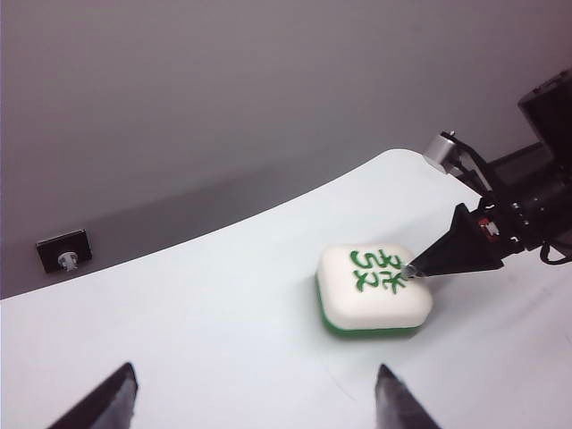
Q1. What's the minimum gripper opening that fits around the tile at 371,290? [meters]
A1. approximately 0.10 meters

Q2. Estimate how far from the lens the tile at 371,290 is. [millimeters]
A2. approximately 372 millimeters

